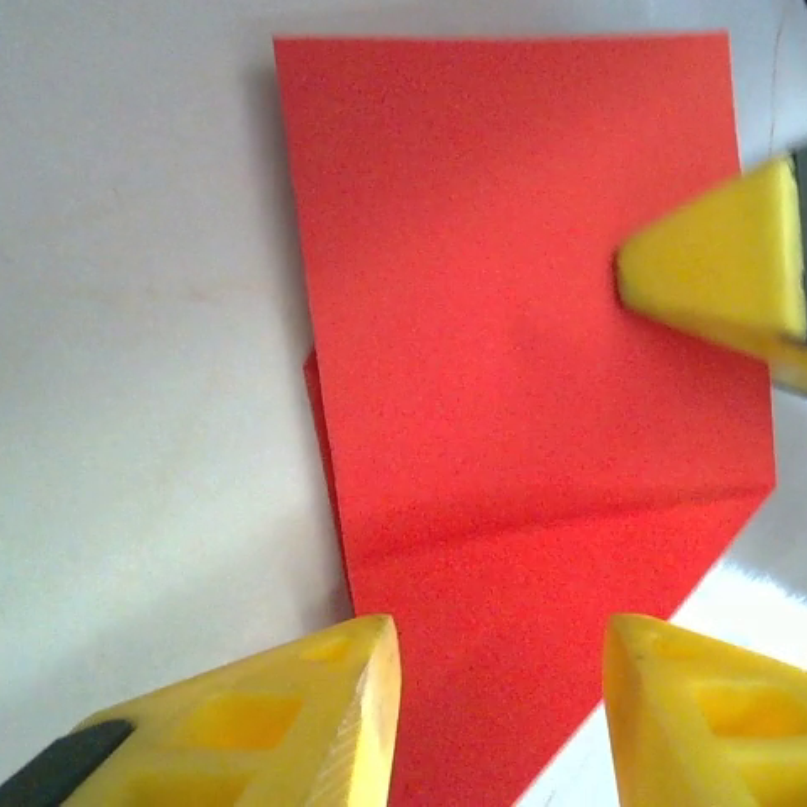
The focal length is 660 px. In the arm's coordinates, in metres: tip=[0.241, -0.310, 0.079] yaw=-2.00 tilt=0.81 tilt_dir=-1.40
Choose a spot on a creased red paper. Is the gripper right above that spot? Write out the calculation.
Creased red paper: pixel (508, 320)
Spot straight below the gripper: (309, 561)
Gap right in the image ≈ 0.034 m
Gap up in the image ≈ 0.051 m
Image right, in the arm's axes = (cos(yaw), sin(yaw)) = (cos(-2.00), sin(-2.00)) = (-0.416, -0.909)
Image up, in the arm's axes = (-sin(yaw), cos(yaw)) = (0.909, -0.416)
Move = gap right * image right + gap up * image up = 0.034 * (-0.416, -0.909) + 0.051 * (0.909, -0.416) = (0.032, -0.052) m
Goal = tip + move = (0.241, -0.310) + (0.032, -0.052) = (0.273, -0.362) m
Length of the move = sqrt(0.032^2 + (-0.052)^2) = 0.061 m
Lined up (within 0.02 m)? 0.061 >= 0.02, so no
